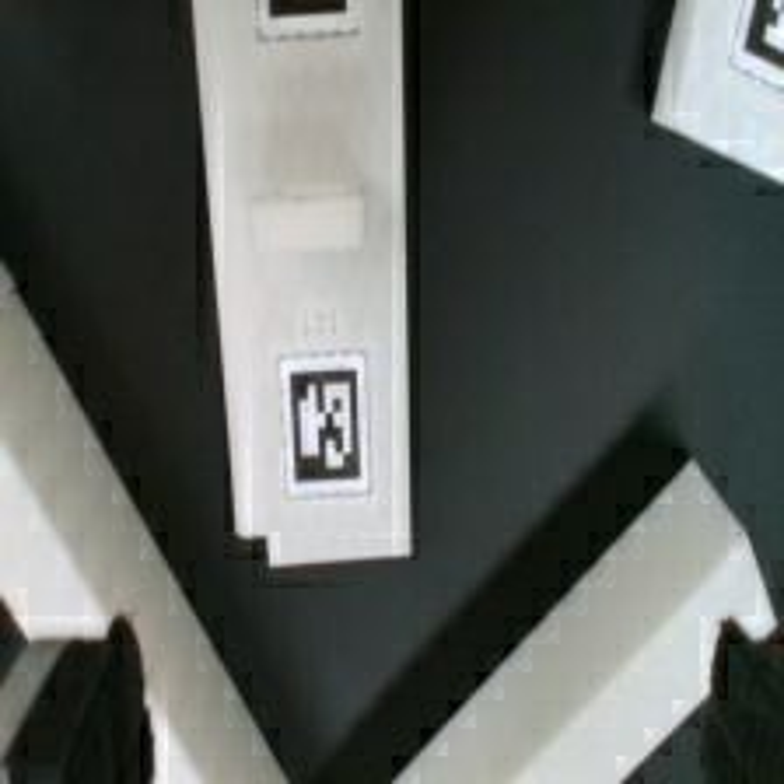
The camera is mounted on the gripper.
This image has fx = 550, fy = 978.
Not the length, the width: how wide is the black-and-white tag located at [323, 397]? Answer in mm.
24 millimetres.
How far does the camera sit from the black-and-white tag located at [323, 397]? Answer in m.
0.161 metres.
